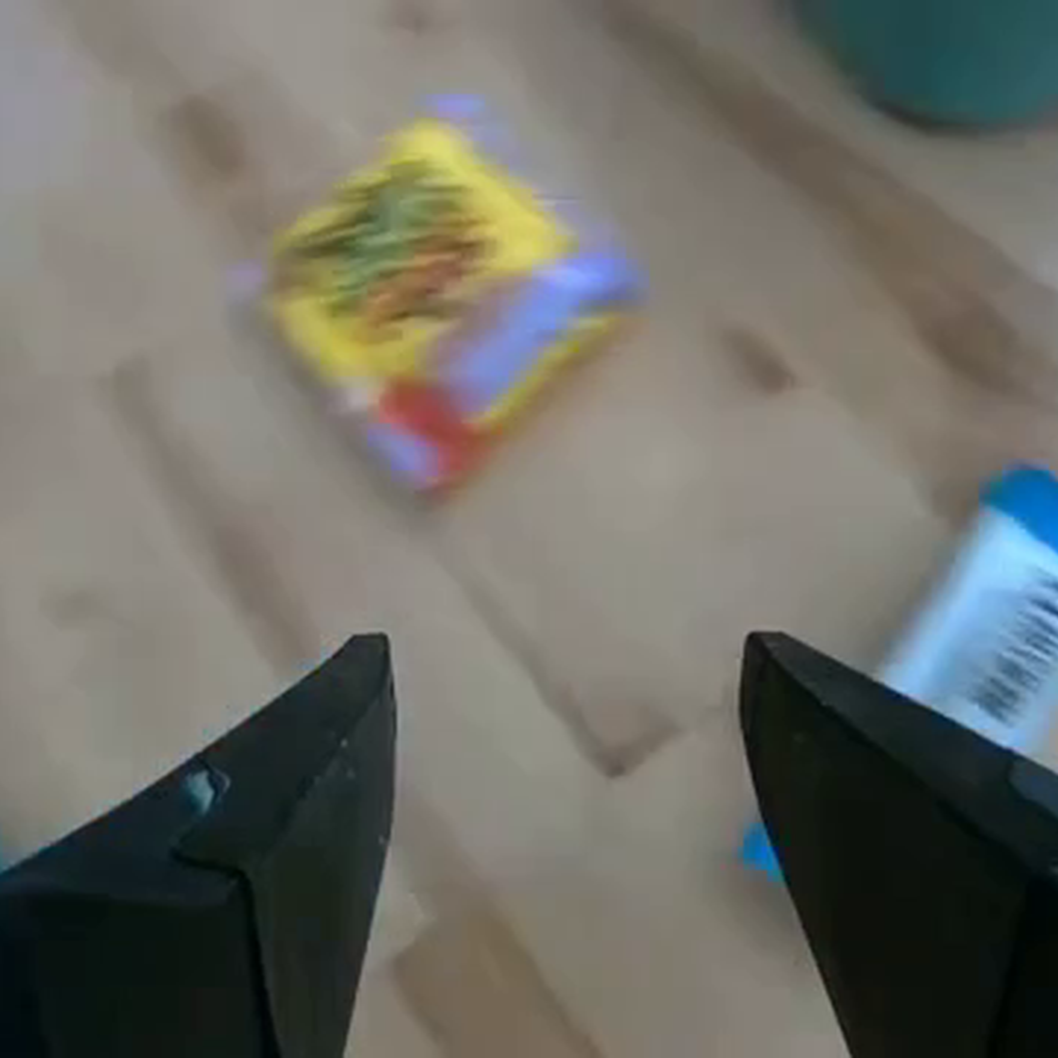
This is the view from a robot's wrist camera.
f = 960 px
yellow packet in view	1
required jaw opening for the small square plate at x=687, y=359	small square plate not found
